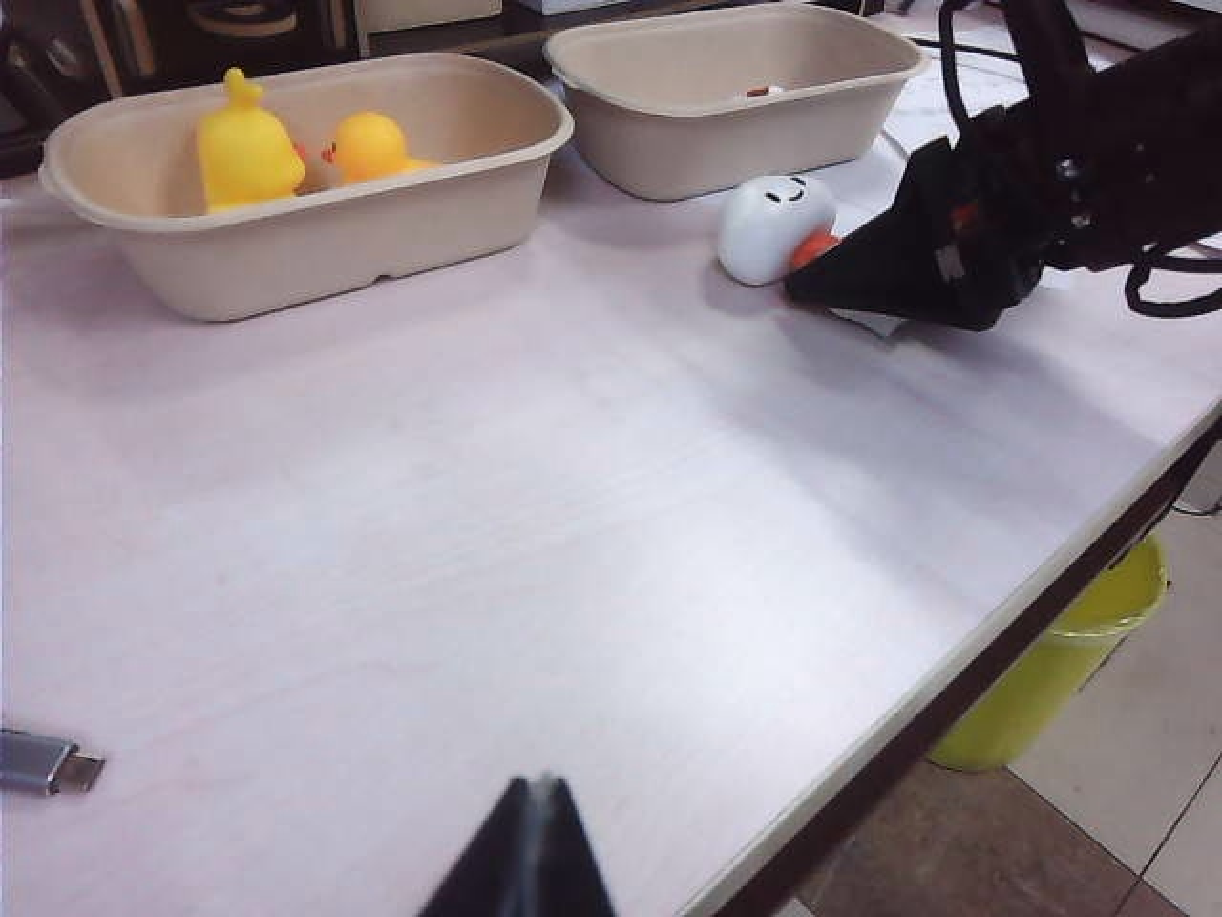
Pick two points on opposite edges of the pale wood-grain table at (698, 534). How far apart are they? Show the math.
True size ≈ 31.9 cm
Opposite edges: (14, 534), (1096, 534)
Size in the image = 1096 - 14 = 1082 px
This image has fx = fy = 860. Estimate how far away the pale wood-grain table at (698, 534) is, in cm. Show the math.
Depth = focal length × true size / size in the image = 860 × 31.9 / 1082 = 25.4 cm
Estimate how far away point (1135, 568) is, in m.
0.915
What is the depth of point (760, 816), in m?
0.194
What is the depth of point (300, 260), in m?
0.303
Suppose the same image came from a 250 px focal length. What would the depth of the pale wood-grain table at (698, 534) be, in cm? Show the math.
Depth = focal length × true size / size in the image = 250 × 31.9 / 1082 = 7.4 cm
